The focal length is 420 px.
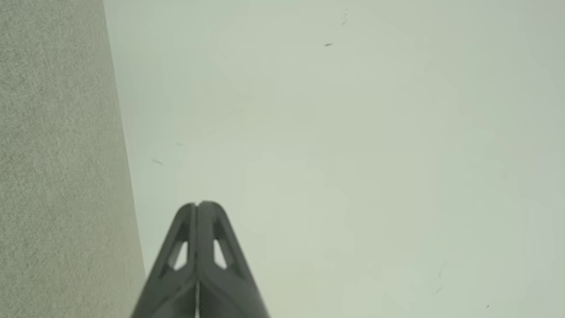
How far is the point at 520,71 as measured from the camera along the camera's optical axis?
46.8cm

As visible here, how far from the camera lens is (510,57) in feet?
1.53

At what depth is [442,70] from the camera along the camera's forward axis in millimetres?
473

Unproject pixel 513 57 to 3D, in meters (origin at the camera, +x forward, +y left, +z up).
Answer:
(0.465, -0.222, 0.098)

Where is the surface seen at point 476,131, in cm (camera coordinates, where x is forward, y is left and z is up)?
(48.5, -19.8, 2.7)

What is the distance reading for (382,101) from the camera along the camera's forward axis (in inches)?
18.61

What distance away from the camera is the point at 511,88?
47.0 cm

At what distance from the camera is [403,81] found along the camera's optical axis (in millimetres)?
471

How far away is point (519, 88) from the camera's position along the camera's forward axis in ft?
1.54

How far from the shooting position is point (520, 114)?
0.48 m

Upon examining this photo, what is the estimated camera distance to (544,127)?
1.607 ft

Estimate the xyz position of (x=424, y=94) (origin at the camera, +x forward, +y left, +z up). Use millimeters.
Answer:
(476, -143, 65)
